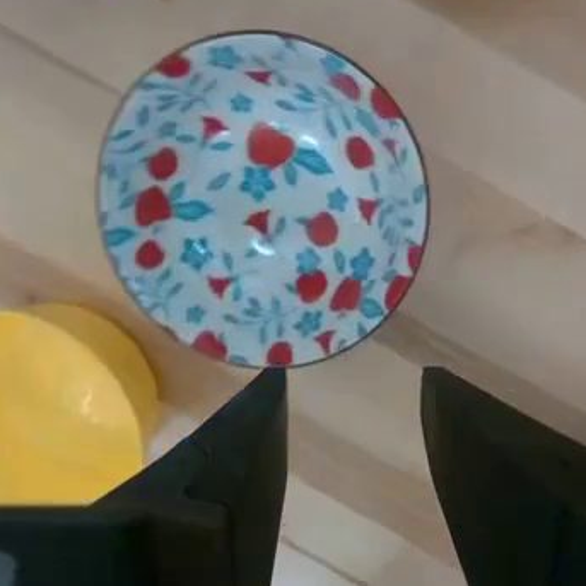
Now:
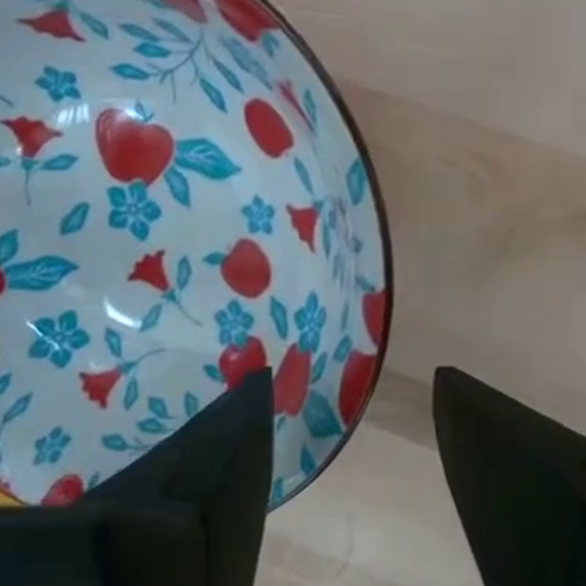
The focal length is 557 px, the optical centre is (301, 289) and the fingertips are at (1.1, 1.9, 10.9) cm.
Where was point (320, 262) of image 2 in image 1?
[374, 231]
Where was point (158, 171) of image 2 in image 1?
[279, 162]
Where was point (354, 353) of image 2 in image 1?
[398, 275]
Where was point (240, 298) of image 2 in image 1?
[314, 246]
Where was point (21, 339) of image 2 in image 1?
[177, 248]
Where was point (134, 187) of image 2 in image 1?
[261, 168]
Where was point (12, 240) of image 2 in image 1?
[181, 187]
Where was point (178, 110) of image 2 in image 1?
[304, 130]
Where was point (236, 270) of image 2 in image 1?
[315, 229]
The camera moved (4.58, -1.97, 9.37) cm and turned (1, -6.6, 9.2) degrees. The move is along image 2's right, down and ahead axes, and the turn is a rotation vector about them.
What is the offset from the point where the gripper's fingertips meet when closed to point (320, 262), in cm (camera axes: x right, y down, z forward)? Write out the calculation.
In image 1: (374, 231)
Lens distortion: small
Corrected for the turn = (374, 231) rotated by (-1, 6.6, -9.2) degrees = (430, 223)
Parallax in x = 430 − 320 = 110 px
Pixels from centre = 430 − 301 = 129 px
Depth = (focal length × move right − pixels from centre × move ahead) / parallax = (557 × 4.58 − 129 × 9.37) / 110 = (2551.06 − 1208.73) / 110 = 1342.33 / 110 = 12.2 cm
Right of the camera = (x − centre x) × depth / focal length = (320 − 301) × 12.2 / 557 = 0.4 cm
Down from the camera = (y − centre y) × depth / focal length = (262 − 289) × 12.2 / 557 = -0.6 cm
Offset = (right, down, depth) − fingertips = (0.4, -0.6, 12.2) − (1.1, 1.9, 10.9) = (-0.7, -2.5, 1.3) cm
Between the fingers? no
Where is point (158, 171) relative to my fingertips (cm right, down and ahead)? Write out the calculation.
In image 1: (279, 162)
Lens distortion: small
Corrected for the turn = (279, 162) rotated by (-1, 6.6, -9.2) degrees = (324, 172)
Parallax in x = 324 − 158 = 166 px
Pixels from centre = 324 − 301 = 23 px
Depth = (focal length × move right − pixels from centre × move ahead) / parallax = (557 × 4.58 − 23 × 9.37) / 166 = (2551.06 − 215.51) / 166 = 2335.55 / 166 = 14.1 cm
Right of the camera = (x − centre x) × depth / focal length = (158 − 301) × 14.1 / 557 = -3.6 cm
Down from the camera = (y − centre y) × depth / focal length = (171 − 289) × 14.1 / 557 = -3.0 cm
Offset = (right, down, depth) − fingertips = (-3.6, -3.0, 14.1) − (1.1, 1.9, 10.9) = (-4.7, -4.9, 3.2) cm
Between the fingers? no
